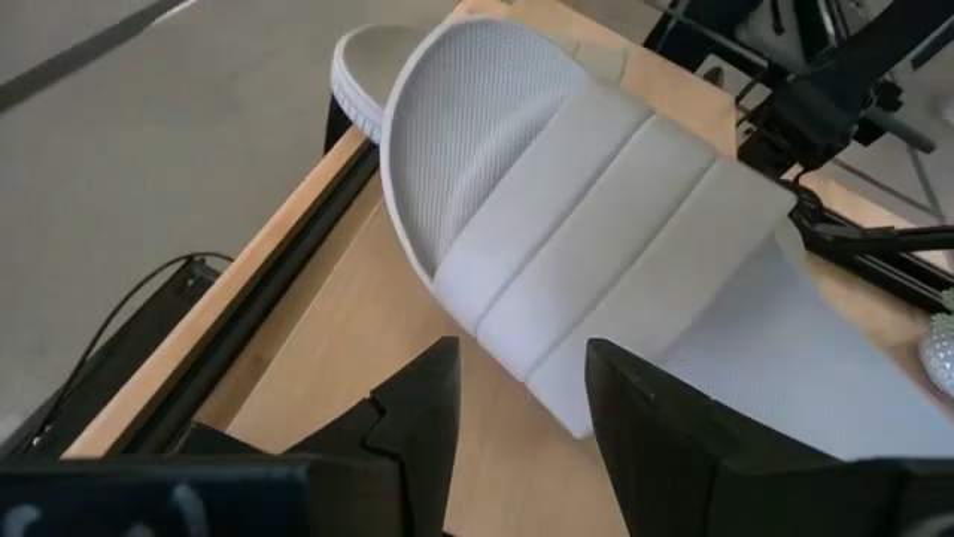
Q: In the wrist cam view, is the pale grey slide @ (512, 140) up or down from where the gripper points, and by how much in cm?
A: Up: 4.1 centimeters
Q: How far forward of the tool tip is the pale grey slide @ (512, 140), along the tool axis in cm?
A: About 8.5 centimeters
